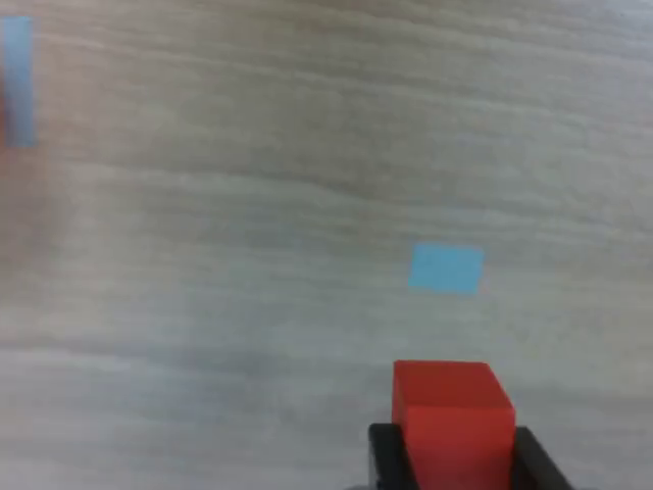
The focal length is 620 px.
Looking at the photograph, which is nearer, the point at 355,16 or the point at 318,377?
the point at 355,16

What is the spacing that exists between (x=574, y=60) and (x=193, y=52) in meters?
0.129

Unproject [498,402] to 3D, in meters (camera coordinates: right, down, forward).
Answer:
(0.041, 0.037, 0.149)

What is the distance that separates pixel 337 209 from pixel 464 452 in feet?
0.357

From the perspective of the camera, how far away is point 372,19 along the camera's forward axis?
20.7 cm

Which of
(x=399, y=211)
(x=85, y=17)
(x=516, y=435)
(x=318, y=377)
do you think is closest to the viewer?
(x=516, y=435)

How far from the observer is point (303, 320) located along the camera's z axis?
0.247 m

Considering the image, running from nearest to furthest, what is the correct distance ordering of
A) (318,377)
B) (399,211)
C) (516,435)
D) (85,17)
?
(516,435) < (85,17) < (399,211) < (318,377)

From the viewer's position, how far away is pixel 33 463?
0.877 ft

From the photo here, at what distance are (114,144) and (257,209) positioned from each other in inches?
2.14

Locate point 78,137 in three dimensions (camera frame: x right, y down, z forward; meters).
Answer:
(-0.086, -0.038, 0.219)

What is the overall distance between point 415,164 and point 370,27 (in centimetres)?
5.0

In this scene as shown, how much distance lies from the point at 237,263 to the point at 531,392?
0.133 metres

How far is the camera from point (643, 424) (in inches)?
10.57

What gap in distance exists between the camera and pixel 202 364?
0.830 feet

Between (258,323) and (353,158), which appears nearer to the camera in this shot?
(353,158)

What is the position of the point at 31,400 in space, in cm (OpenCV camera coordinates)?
(-12.0, 6.2, 25.6)

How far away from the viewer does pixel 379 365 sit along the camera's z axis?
255mm

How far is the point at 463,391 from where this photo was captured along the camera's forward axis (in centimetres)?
15.5

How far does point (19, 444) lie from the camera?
0.866 ft

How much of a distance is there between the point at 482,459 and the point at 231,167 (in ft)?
0.429

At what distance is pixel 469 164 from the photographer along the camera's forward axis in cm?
22.6

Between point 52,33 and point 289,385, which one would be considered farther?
point 289,385
